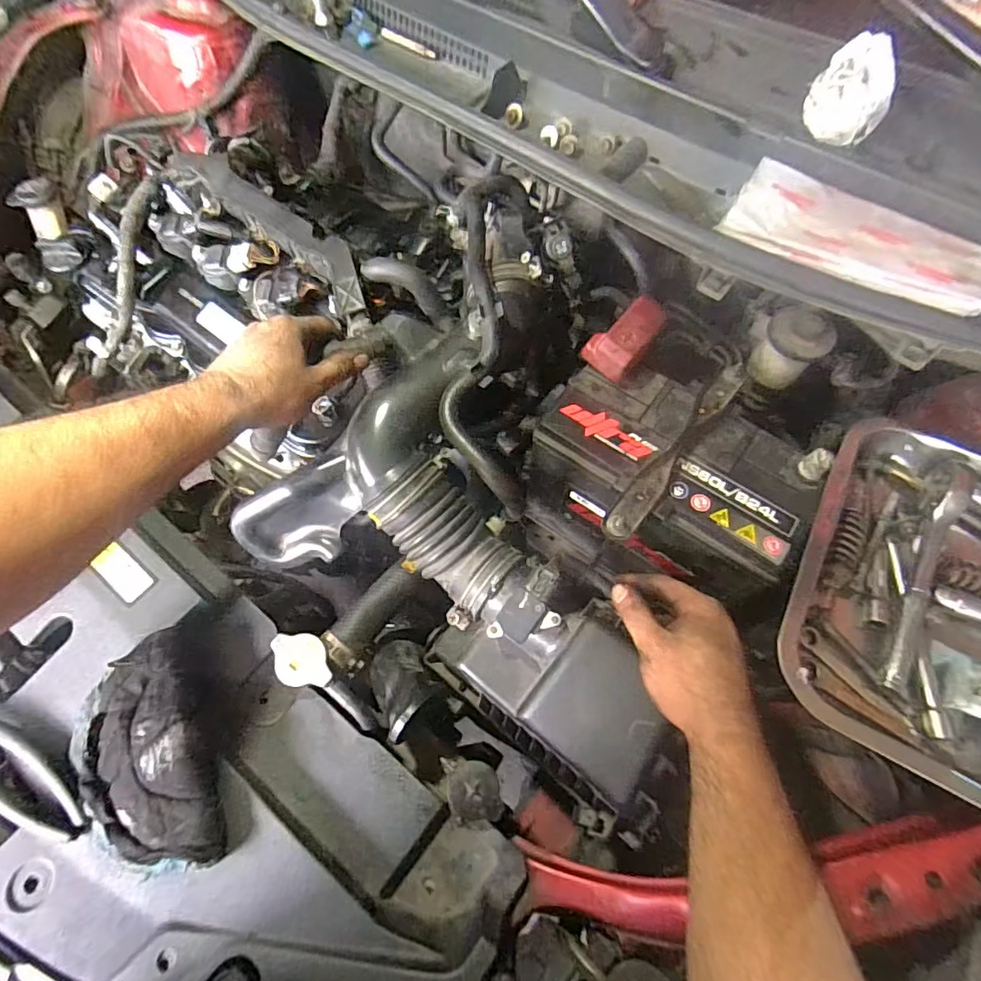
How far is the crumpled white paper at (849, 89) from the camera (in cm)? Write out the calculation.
Endpoints: (891, 38), (814, 140)
Real span ≈ 9.4 cm
Apparent span = √((891 - 814)² + (140 - 38)²) = 128 px
Focal length ≈ 520 px
Depth = focal length × real span / apparent span = 520 × 9.4 / 128 = 38.2 cm
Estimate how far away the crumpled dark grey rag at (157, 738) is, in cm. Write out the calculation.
Endpoints: (196, 609), (196, 864)
Real span ≈ 20.5 cm
Apparent span = 864 - 609 = 255 px
Depth = focal length × real span / apparent span = 520 × 20.5 / 255 = 41.8 cm
